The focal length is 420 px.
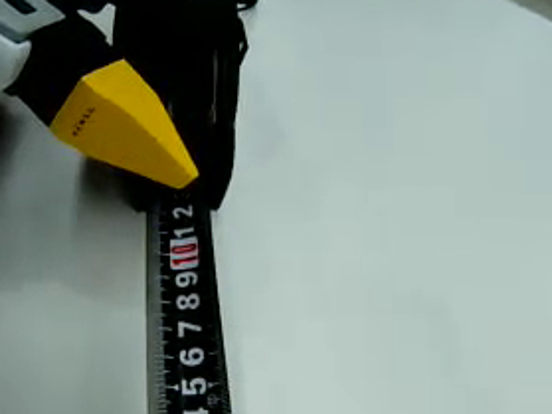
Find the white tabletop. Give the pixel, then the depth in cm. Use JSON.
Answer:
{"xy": [461, 306], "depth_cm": 16.8}

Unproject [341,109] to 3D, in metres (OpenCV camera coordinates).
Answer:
(0.037, -0.055, 0.230)

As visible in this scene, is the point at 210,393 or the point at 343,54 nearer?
the point at 210,393

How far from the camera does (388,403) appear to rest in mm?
136

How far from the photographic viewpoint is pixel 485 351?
157 mm

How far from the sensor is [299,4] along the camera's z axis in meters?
0.312

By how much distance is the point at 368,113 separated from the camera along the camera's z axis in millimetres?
233

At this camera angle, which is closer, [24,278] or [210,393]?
[210,393]

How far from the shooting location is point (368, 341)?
5.88 inches

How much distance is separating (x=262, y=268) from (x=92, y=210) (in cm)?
7.6

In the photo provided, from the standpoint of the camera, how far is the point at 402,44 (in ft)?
0.990

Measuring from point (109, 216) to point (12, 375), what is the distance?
76 mm

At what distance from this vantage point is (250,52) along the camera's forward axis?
0.252 meters

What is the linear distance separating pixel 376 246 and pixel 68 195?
13.6cm

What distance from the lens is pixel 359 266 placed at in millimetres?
169

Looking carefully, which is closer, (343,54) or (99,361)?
(99,361)

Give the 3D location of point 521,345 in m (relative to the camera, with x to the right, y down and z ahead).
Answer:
(0.116, 0.054, 0.162)
